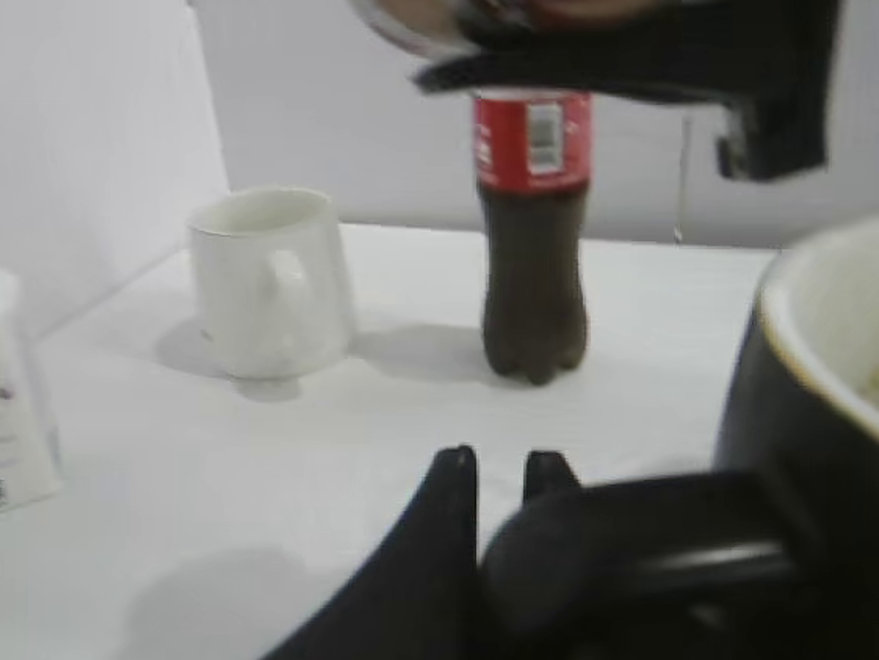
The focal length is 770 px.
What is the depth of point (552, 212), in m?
0.395
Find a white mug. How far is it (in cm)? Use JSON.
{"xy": [279, 278], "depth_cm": 40.7}
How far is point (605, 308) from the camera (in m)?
0.521
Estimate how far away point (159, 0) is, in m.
0.598
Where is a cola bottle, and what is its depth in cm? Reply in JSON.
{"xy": [531, 237], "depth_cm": 40.1}
